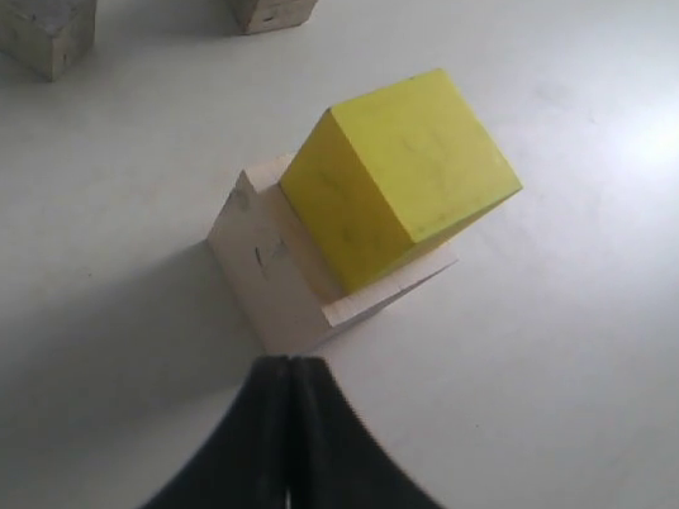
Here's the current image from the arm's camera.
The axial distance from the jaws to the yellow cube at pixel <397, 167> is 12.3 cm.
In the gripper frame, the vertical correction needed to align with the small greyish-beige cube at pixel <42, 12> is 6.7 cm up.
Moving straight along its axis, the tool tip reaches the level of the small greyish-beige cube at pixel <42, 12> after 24.4 cm.
The horizontal offset in the image from the tool tip to the small greyish-beige cube at pixel <42, 12> is 12.9 cm to the left.
Centering the tool tip on the yellow cube at pixel <397, 167> calls for a sideways translation of 3.8 cm to the right.
In gripper coordinates, the vertical delta from the gripper's pointing axis to the yellow cube at pixel <397, 167> is 1.5 cm up.
